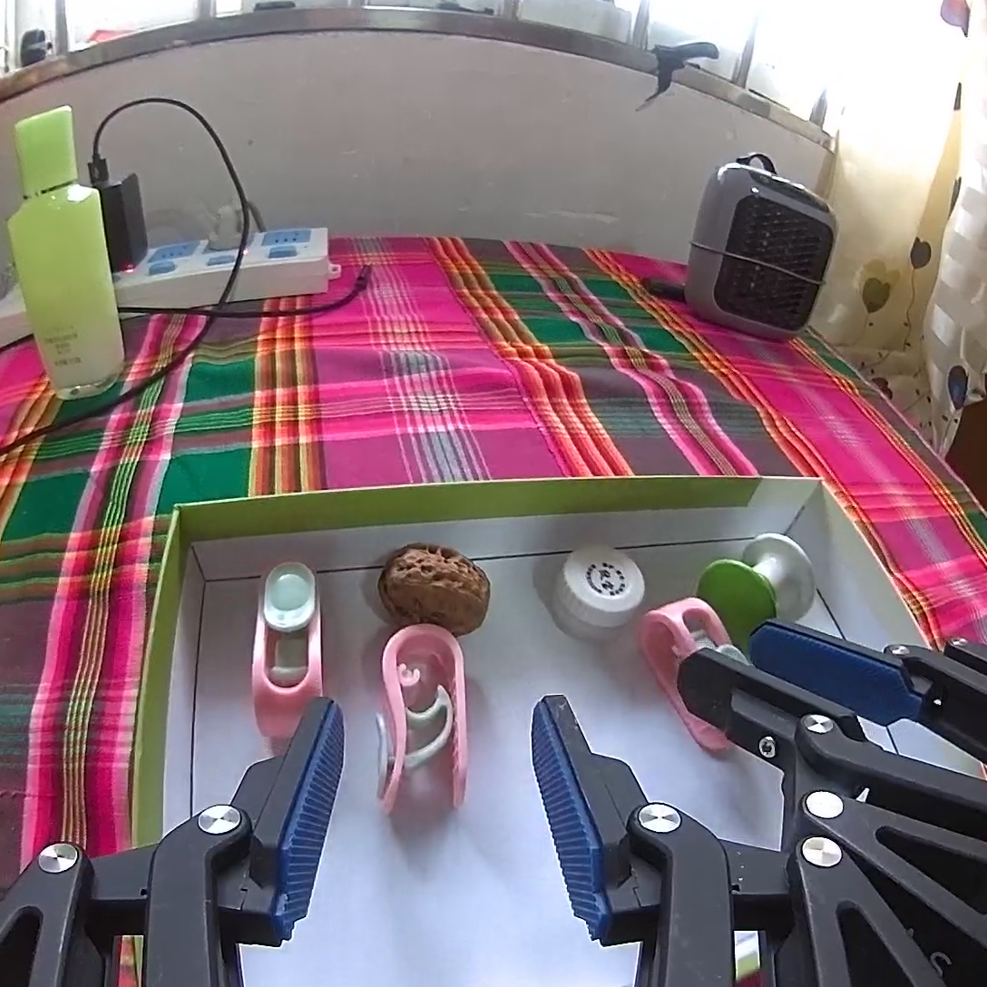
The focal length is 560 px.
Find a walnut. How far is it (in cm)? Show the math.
Pixel: (428, 585)
Edge pixels: (379, 577), (489, 598)
Span in pixels = √((489 − 379)² + (598 − 577)²) = 112 px
Physical span ≈ 3.1 cm
Depth = focal length × physical span / span in pixels = 560 × 3.1 / 112 = 15.5 cm
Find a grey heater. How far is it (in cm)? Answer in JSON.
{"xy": [761, 233], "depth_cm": 29.7}
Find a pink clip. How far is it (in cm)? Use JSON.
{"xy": [424, 675], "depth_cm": 14.9}
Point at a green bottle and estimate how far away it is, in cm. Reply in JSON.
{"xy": [61, 258], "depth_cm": 18.8}
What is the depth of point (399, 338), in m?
0.289
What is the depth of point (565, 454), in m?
0.234
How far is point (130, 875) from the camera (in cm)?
6.7
